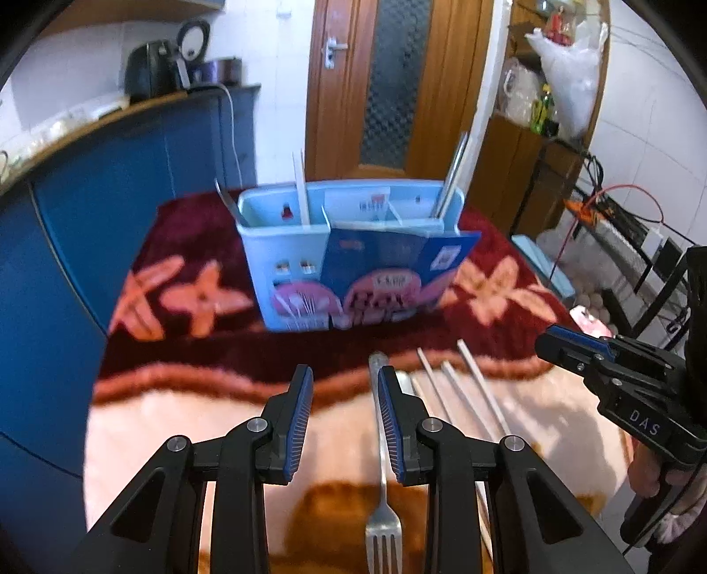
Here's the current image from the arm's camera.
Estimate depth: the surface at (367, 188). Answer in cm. The surface at (367, 188) sits about 21.8cm away.
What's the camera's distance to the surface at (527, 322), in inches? About 10.8in from the camera.
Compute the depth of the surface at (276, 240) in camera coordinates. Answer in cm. Around 16.8cm.
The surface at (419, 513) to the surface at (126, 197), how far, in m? Looks like 0.825m.
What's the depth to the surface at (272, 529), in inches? 5.0in, roughly.
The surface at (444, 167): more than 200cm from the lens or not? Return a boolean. false
